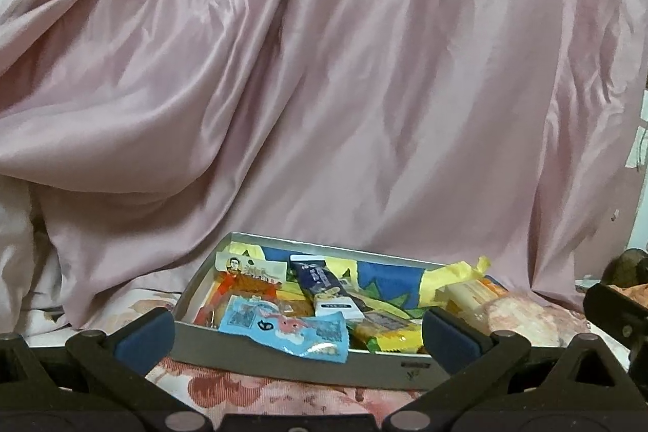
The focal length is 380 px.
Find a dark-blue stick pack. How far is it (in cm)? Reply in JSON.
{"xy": [325, 289], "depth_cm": 39.7}
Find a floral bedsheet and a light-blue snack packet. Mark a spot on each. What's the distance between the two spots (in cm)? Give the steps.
Floral bedsheet: at (274, 394), depth ≈ 26.1 cm
Light-blue snack packet: at (289, 330), depth ≈ 25.9 cm
Offset in the image plane ≈ 5.3 cm
Depth offset = 26.1 - 25.9 = 0.2 cm
Total distance = sqrt(offset in the image plane^2 + depth offset^2) = sqrt(5.3^2 + 0.2^2) = 5.3 cm
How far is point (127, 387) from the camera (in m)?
0.07
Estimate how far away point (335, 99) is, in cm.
51.0
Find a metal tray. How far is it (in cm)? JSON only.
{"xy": [294, 366], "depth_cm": 26.0}
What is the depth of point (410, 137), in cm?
51.2
